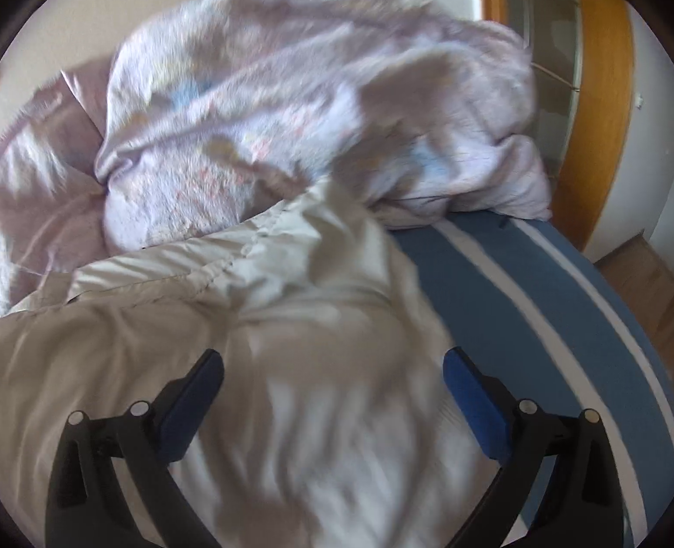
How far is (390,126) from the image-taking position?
20.1 centimetres

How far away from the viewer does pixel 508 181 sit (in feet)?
0.893

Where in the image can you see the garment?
(248, 342)

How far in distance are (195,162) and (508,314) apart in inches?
11.80

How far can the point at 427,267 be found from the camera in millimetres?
251

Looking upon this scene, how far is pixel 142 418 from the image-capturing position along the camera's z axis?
55mm

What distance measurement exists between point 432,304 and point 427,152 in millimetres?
147

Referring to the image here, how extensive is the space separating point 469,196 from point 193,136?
0.306 metres

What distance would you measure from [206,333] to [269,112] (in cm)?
17.1

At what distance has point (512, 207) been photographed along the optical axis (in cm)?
30.4

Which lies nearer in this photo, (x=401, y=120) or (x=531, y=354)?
(x=531, y=354)

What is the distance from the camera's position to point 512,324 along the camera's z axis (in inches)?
7.67

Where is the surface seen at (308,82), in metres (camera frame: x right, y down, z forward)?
(-0.022, -0.149, 0.168)

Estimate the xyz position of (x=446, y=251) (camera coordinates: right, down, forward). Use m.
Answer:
(0.118, -0.025, 0.269)

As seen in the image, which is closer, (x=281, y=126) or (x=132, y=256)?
(x=132, y=256)

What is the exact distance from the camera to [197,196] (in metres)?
0.186

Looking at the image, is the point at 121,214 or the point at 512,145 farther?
the point at 512,145

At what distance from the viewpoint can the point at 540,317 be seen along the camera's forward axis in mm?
197
